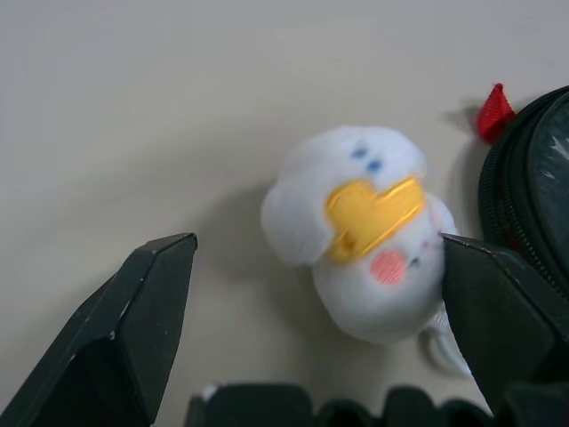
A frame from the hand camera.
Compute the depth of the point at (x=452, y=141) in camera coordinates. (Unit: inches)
Approximately 6.2 in.
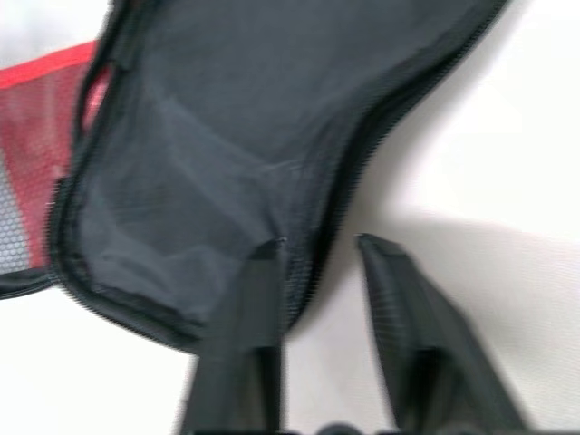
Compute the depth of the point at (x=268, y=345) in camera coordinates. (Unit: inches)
Approximately 2.5 in.
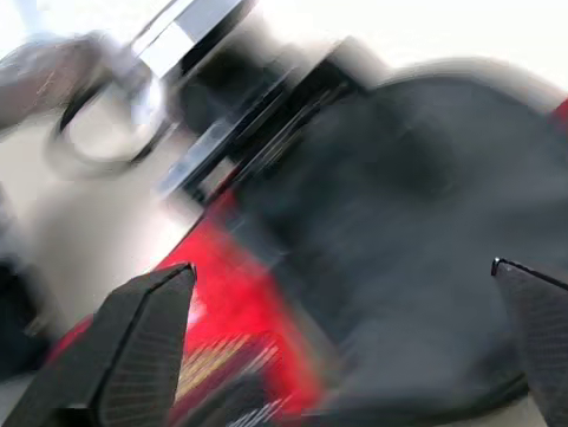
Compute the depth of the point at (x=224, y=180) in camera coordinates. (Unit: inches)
Approximately 8.4 in.
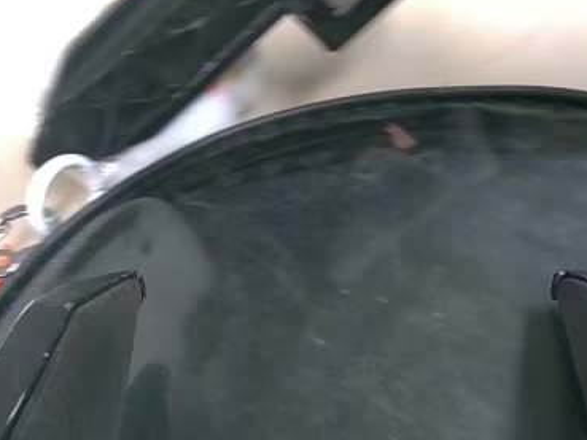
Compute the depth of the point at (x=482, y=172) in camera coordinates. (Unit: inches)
Approximately 5.1 in.
